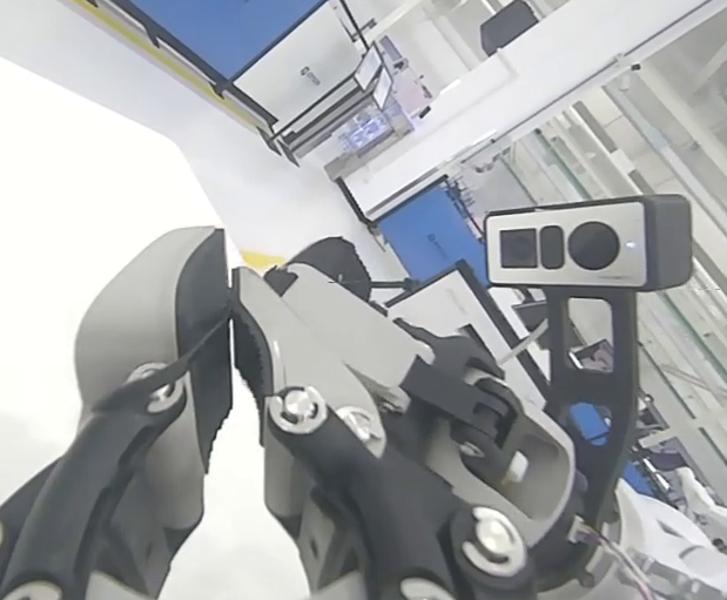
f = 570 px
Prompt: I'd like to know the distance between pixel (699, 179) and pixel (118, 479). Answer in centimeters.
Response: Approx. 531.4 centimeters.

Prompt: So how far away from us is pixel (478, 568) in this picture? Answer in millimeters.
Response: Approx. 77 millimeters.

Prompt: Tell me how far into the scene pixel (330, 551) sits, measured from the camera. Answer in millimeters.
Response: Approx. 84 millimeters.

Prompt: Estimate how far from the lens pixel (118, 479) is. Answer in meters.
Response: Approx. 0.076 meters.

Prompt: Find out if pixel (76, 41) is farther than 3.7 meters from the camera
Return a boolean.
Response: False

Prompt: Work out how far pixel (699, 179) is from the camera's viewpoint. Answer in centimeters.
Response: Approx. 468.1 centimeters.

